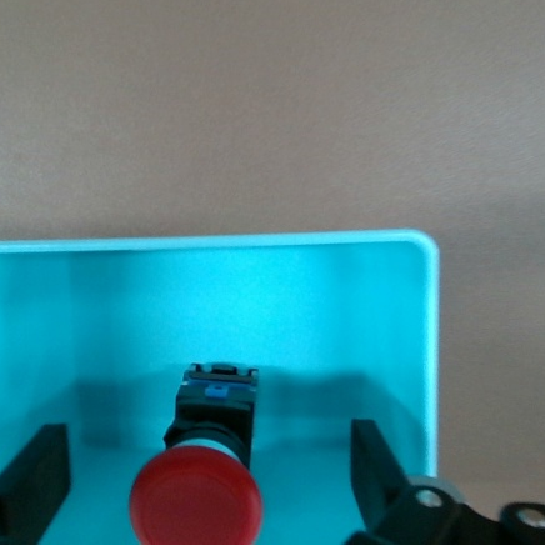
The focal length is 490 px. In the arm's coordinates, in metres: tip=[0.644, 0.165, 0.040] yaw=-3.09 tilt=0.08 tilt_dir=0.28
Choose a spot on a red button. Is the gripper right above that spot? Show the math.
Red button: at (195, 500)
Spot straight below the gripper: (212, 433)
Error right in the picture ~ 0.000 m
Error up in the picture ~ -0.004 m
Picture right, in the arm's axes = (cos(yaw), sin(yaw)) = (cos(-3.09), sin(-3.09)) = (-0.999, -0.052)
Picture up, in the arm's axes = (-sin(yaw), cos(yaw)) = (0.052, -0.999)
Move = error right * picture right + error up * picture up = 0.000 * (-0.999, -0.052) + (-0.004) * (0.052, -0.999) = (0.000, 0.004) m
Target = tip + move = (0.644, 0.165) + (0.000, 0.004) = (0.644, 0.169) m
Distance to move = sqrt(0.000**2 + 0.004**2) = 0.004 m
Lined up (within 0.02 m)? 0.004 < 0.02, so yes
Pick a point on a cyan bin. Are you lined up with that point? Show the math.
Cyan bin: at (188, 249)
Spot straight below the gripper: (212, 433)
Error right in the picture ~ -0.015 m
Error up in the picture ~ 0.058 m
Picture right, in the arm's axes = (cos(yaw), sin(yaw)) = (cos(-3.09), sin(-3.09)) = (-0.999, -0.052)
Picture up, in the arm's axes = (-sin(yaw), cos(yaw)) = (0.052, -0.999)
Move = error right * picture right + error up * picture up = -0.015 * (-0.999, -0.052) + 0.058 * (0.052, -0.999) = (0.018, -0.057) m
Target = tip + move = (0.644, 0.165) + (0.018, -0.057) = (0.662, 0.108) m
Distance to move = sqrt(0.018**2 + (-0.057)**2) = 0.060 m
Lined up (within 0.02 m)? 0.060 >= 0.02, so no
